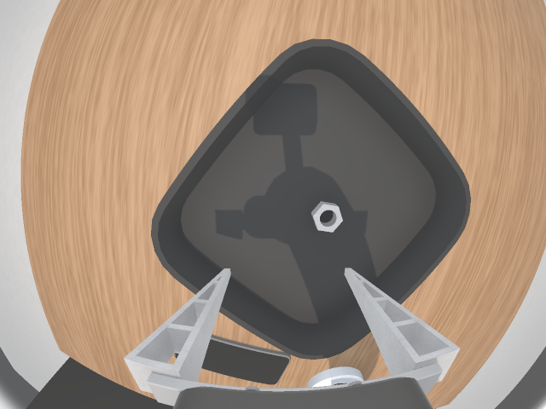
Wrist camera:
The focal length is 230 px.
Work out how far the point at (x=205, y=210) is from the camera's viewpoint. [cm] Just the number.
23.0
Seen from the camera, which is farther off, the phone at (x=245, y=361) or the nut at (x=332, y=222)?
phone
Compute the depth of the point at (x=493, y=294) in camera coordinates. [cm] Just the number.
25.6
